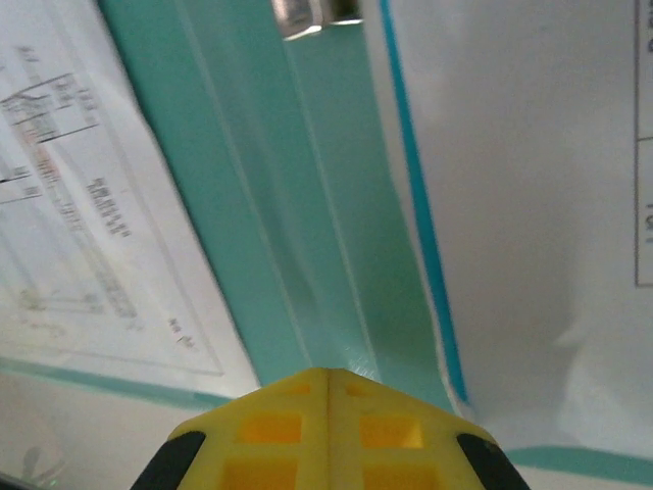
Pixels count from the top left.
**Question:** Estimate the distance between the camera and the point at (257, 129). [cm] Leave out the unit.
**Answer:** 8.5

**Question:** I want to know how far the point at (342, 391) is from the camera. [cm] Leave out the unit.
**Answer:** 7.9

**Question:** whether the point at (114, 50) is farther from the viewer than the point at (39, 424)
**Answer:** No.

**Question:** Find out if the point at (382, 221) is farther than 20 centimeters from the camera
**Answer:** No.

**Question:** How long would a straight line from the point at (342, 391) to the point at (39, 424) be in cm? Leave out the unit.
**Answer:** 25.5

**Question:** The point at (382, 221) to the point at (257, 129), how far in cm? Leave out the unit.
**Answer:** 3.3

